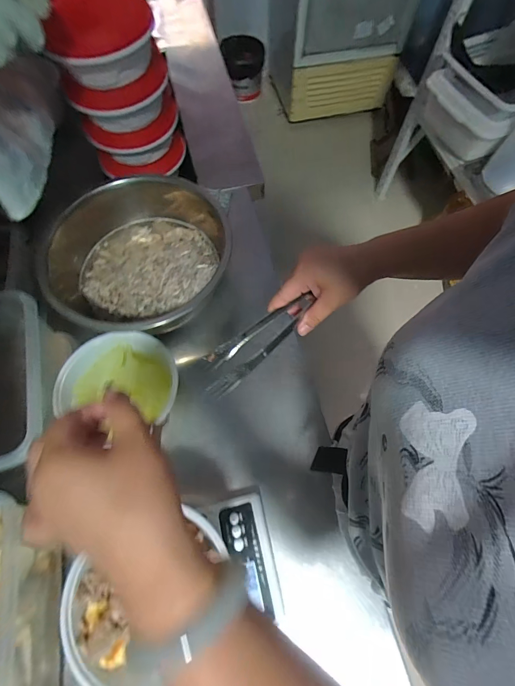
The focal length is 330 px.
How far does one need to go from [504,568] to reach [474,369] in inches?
3.79

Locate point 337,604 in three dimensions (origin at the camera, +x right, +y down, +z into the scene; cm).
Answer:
(13.1, 42.9, 53.5)

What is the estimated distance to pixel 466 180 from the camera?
48.02 inches

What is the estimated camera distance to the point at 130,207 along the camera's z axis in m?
0.582

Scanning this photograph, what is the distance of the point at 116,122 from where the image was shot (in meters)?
0.511

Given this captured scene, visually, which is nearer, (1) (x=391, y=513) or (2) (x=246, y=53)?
(1) (x=391, y=513)

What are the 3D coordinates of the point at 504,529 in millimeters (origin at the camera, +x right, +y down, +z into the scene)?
(115, 87, 152)

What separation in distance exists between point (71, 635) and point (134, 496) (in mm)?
261

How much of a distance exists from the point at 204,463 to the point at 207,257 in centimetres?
35.0

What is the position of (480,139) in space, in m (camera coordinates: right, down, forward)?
(0.738, -0.675, 1.081)

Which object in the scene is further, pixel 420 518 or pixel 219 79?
pixel 219 79

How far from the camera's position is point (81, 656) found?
11.88 inches

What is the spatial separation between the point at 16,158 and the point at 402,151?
5.701 feet

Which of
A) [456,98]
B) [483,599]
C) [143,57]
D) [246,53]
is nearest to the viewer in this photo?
[483,599]

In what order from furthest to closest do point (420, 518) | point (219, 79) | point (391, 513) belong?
point (219, 79) > point (391, 513) > point (420, 518)

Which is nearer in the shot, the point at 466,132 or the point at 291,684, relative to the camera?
the point at 291,684

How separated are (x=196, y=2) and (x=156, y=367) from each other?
108.2 cm

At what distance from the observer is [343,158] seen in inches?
82.88

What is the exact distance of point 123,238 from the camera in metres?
0.603

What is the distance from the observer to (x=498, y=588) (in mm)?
146

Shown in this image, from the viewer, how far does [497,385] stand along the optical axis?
0.177 metres

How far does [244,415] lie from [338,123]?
2.248 meters

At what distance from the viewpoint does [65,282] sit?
606mm
